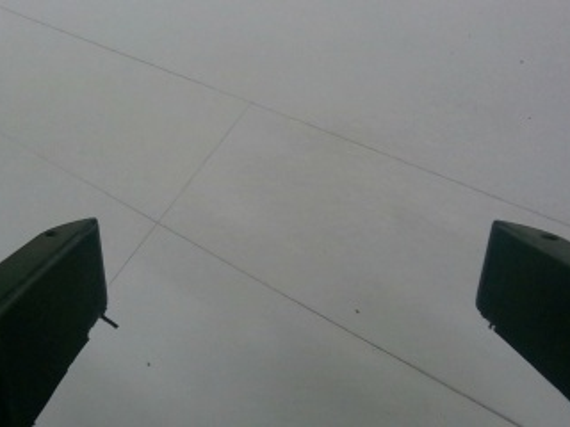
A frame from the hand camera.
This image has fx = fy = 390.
State how much farther from the camera the spot at <355, 91> is than the spot at <104, 322>.
1. 18.2 cm 2. 3.3 cm 3. 5.9 cm 4. 10.3 cm
-> 3
Can you tell me which is farther away, the spot at <337, 210> or the spot at <374, 378>?
1. the spot at <374, 378> 2. the spot at <337, 210>
-> 2
how far is the spot at <374, 378> from the spot at <243, 390> in real life
1. 5.5 cm 2. 23.0 cm 3. 11.3 cm
-> 1
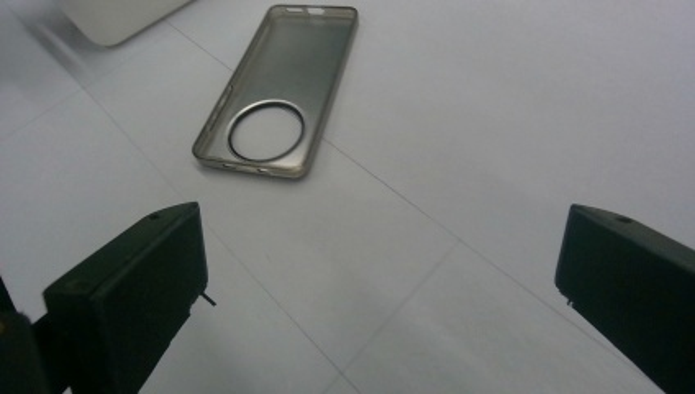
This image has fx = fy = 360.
State how much farther from the camera the spot at <494, 69> is than the spot at <567, 137>.
1. 6.1 cm 2. 1.8 cm 3. 3.3 cm 4. 1.0 cm
-> 3
Can you tell me which is farther away, the spot at <379, 293> or the spot at <423, 115>?
1. the spot at <423, 115> 2. the spot at <379, 293>
-> 1
how far is the spot at <23, 140> from the spot at <482, 45> in real life
1. 75.0 cm 2. 35.7 cm
-> 2
